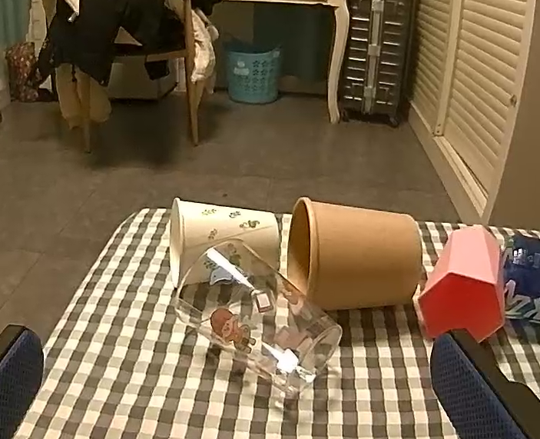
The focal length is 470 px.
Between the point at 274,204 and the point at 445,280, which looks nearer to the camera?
the point at 445,280

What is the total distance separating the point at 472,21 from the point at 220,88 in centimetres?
151.5

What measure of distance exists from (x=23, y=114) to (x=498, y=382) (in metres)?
2.65

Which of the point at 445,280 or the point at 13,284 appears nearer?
the point at 445,280

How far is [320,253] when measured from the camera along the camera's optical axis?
1.074ft

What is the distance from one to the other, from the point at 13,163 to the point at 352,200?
1.36m

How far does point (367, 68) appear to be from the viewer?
85.84 inches

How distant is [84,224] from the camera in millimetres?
1402

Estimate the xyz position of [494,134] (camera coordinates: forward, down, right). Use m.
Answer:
(1.359, -0.257, 0.711)

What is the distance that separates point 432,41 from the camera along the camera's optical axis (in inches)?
79.77

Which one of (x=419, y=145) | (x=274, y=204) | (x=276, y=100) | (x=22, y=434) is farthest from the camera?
(x=276, y=100)

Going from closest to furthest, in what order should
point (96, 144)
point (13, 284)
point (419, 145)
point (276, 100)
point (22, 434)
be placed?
point (22, 434) < point (13, 284) < point (96, 144) < point (419, 145) < point (276, 100)

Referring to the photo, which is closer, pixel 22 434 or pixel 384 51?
pixel 22 434

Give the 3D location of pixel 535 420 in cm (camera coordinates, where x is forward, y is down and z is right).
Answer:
(7.5, 3.9, 5.1)

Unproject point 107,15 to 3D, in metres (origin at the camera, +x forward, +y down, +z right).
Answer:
(1.373, -0.661, -0.521)

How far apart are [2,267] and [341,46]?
1741 millimetres

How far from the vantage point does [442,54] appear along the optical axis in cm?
186.7

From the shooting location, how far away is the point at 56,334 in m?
0.33

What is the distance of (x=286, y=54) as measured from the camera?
252.6cm

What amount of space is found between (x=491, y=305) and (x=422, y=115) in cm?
202.3

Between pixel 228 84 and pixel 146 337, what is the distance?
233.8 cm

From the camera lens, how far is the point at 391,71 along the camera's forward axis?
2.19 m

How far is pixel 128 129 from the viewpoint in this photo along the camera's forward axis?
6.853 ft
